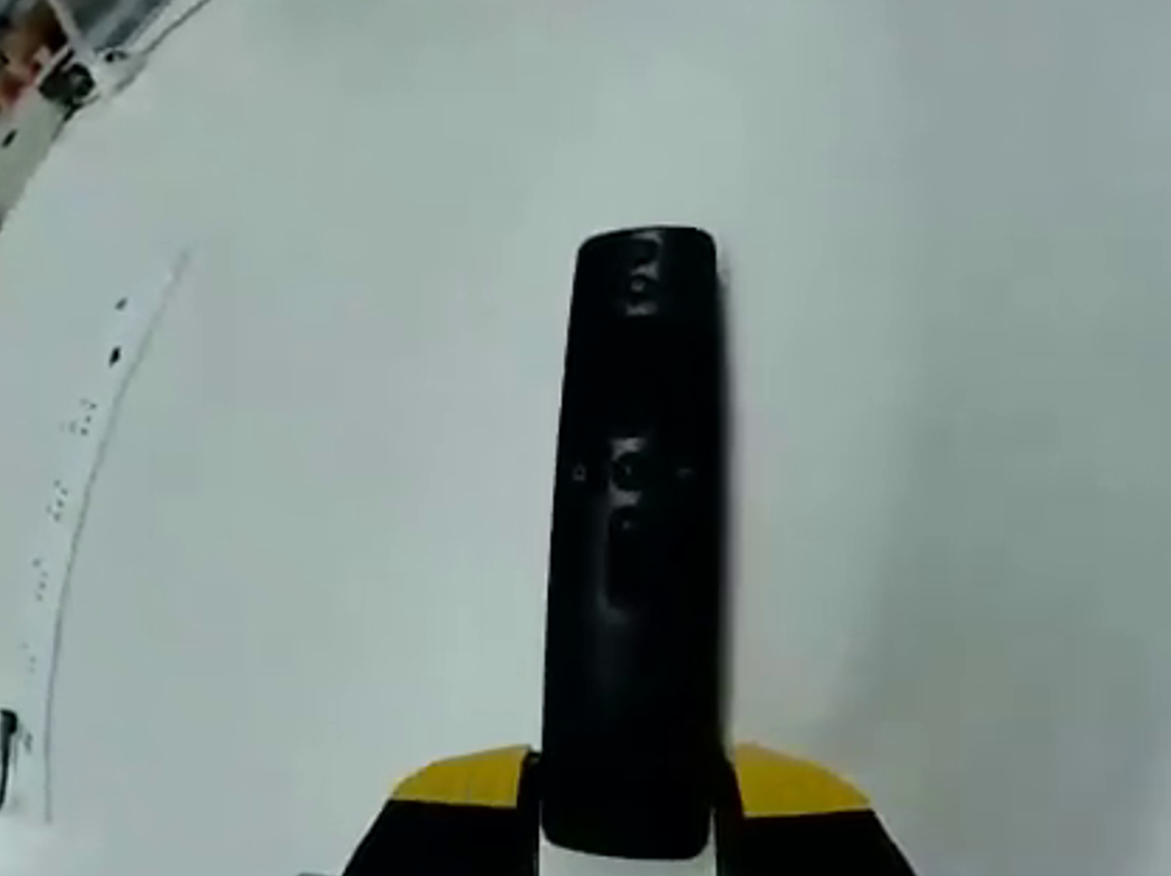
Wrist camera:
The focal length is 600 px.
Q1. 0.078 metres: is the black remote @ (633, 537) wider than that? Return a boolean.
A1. False

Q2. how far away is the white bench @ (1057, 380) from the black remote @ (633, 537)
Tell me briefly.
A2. roughly 0.125 metres

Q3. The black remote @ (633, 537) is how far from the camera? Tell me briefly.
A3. Roughly 0.119 metres from the viewpoint.

